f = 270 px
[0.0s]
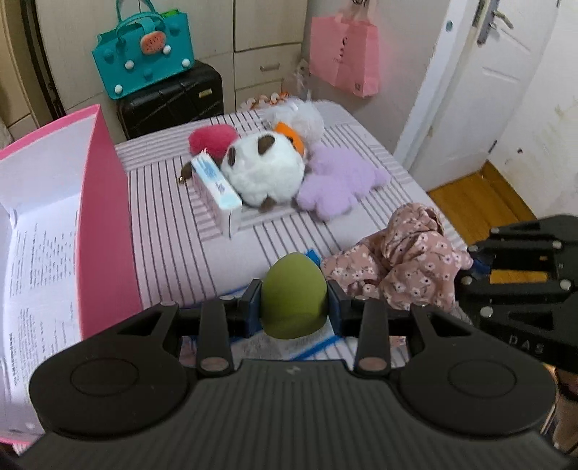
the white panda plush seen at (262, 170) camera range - 0.24 metres
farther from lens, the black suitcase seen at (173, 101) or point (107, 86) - The black suitcase seen at (173, 101)
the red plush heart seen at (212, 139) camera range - 0.29 metres
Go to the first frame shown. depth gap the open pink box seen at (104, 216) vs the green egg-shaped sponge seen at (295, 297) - 0.04 metres
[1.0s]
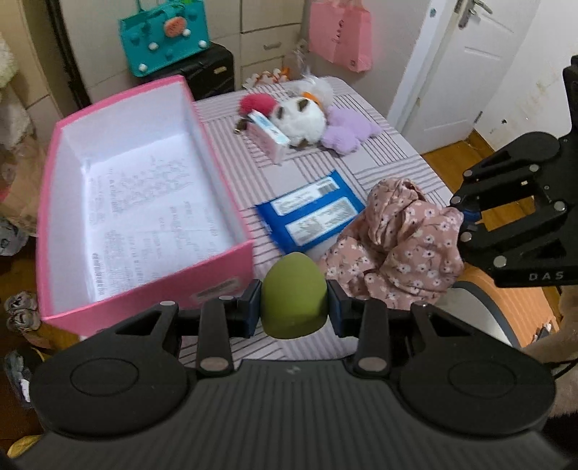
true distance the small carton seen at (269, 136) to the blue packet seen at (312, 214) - 0.13 metres
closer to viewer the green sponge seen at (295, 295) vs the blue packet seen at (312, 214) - The green sponge
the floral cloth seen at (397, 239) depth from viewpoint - 0.14 metres
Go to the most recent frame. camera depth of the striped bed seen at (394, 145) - 0.45 metres
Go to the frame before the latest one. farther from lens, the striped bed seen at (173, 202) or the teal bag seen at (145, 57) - The teal bag
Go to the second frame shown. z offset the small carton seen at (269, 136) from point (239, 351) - 0.11 metres
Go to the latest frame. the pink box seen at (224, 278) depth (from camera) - 0.23 metres
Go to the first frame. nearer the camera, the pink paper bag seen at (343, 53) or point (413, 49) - Point (413, 49)
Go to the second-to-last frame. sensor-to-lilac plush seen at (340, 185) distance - 0.27 metres
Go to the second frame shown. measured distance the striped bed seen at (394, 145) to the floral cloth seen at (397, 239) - 0.36 metres
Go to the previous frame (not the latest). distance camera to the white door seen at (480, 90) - 0.76 metres
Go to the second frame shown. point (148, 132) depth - 0.36 metres
